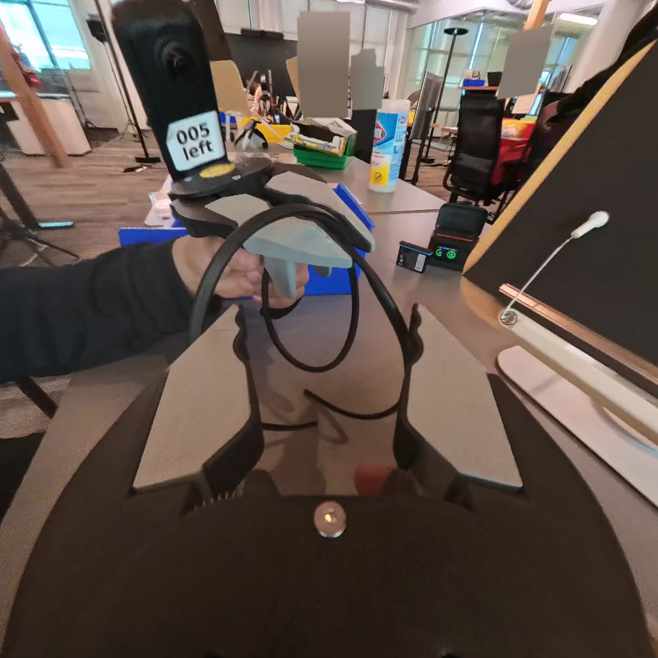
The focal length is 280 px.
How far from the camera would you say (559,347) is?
0.19 meters

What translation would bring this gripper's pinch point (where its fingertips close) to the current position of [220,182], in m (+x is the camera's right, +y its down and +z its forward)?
(-0.071, -0.082, 0.030)

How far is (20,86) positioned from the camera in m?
3.29

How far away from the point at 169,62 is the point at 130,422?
19.8 centimetres

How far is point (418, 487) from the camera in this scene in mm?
71

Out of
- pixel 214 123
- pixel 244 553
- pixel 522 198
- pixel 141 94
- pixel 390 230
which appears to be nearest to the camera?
pixel 244 553

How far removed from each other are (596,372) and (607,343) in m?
0.03

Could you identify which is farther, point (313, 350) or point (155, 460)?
point (313, 350)

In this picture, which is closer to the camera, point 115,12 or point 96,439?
point 115,12

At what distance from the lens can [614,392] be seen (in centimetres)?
16.5

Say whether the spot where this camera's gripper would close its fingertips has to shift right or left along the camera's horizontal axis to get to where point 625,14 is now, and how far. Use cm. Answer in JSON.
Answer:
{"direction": "right", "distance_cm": 451.6}

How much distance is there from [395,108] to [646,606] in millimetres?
895

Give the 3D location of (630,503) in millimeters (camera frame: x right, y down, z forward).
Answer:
(222, 129, 204)

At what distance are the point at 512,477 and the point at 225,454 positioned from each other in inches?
2.53

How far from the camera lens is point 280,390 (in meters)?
0.27

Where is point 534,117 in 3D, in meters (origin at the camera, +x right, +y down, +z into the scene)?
(2.619, -2.698, 3.520)

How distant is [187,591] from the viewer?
41 millimetres

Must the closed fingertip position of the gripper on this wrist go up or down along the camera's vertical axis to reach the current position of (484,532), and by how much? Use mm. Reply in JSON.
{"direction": "down", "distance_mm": 50}

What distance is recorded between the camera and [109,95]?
467.1cm

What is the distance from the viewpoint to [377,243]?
545mm

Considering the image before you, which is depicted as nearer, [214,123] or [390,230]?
[214,123]

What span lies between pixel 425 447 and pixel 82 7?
7288 millimetres

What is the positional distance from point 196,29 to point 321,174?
2.988 feet

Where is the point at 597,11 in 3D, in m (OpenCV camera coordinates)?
(4.267, -5.051, 4.387)

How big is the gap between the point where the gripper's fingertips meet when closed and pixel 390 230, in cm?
51.5

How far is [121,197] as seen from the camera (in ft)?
9.88

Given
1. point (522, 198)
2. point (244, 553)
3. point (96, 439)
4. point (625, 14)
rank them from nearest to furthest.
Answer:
1. point (244, 553)
2. point (96, 439)
3. point (522, 198)
4. point (625, 14)
